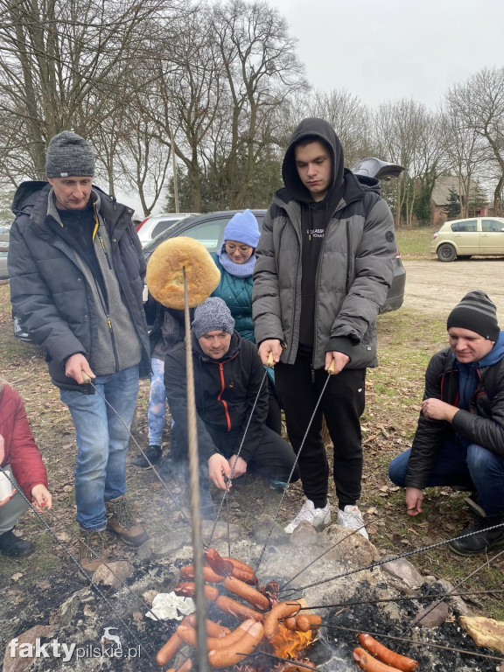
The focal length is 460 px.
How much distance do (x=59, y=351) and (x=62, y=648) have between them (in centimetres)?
124

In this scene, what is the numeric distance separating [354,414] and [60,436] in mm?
3035

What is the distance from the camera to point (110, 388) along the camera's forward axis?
261 centimetres

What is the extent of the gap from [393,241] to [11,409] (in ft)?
7.40

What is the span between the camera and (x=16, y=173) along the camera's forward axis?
1280 centimetres

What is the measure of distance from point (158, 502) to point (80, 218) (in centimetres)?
196

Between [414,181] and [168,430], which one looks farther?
[414,181]

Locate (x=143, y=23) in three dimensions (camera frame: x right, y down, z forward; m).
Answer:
(-1.95, -5.61, 8.20)

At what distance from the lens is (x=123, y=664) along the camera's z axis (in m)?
1.76

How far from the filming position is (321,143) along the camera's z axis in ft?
7.14

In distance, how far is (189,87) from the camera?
23672 mm

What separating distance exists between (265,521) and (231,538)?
329mm

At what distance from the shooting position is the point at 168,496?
129 inches

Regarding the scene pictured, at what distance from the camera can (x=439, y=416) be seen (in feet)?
8.29

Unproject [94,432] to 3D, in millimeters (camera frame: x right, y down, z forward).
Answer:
(-822, 503, 2379)

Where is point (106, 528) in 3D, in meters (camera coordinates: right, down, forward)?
(-0.87, 1.15, 2.73)

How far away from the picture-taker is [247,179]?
989 inches

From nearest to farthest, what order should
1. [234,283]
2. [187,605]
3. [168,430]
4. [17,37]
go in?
[187,605], [234,283], [168,430], [17,37]

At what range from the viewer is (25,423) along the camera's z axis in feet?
8.65

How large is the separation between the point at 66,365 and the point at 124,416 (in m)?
0.61

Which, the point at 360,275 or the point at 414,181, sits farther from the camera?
the point at 414,181

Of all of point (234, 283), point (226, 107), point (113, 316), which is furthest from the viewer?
point (226, 107)

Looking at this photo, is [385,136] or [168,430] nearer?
[168,430]
